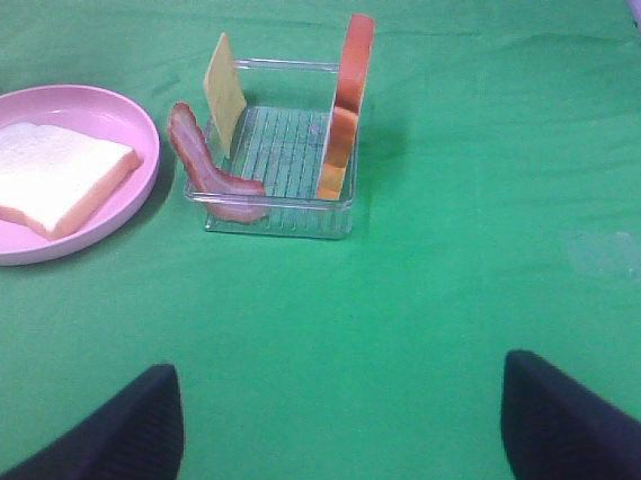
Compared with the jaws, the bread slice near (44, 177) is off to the left.
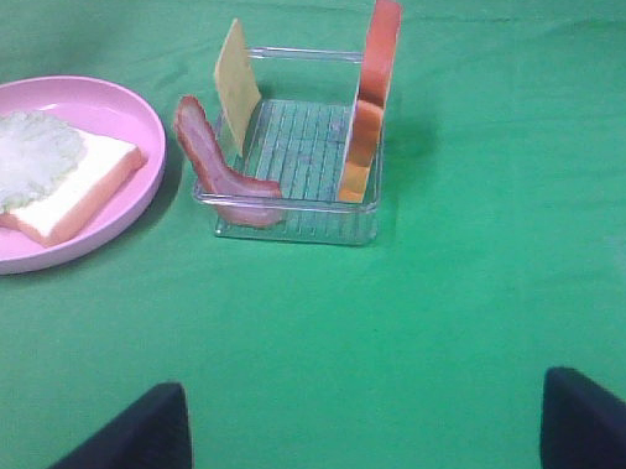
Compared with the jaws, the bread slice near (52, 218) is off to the left.
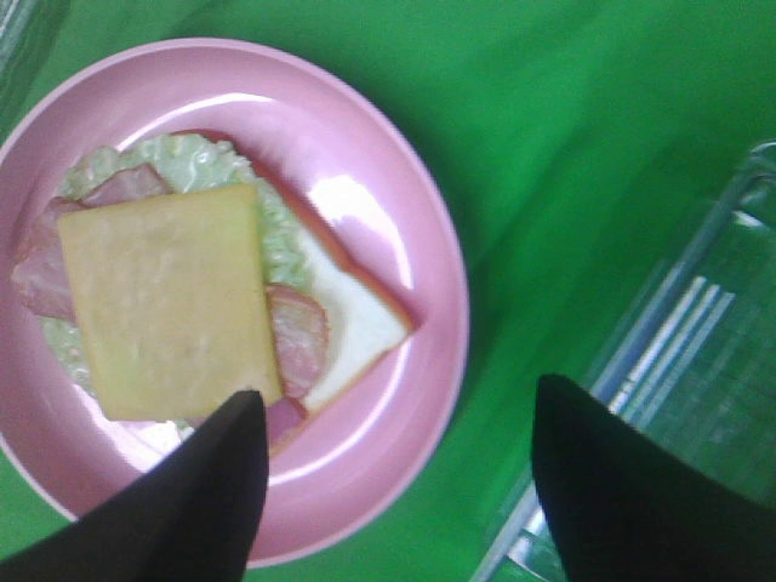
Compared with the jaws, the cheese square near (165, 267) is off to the left.
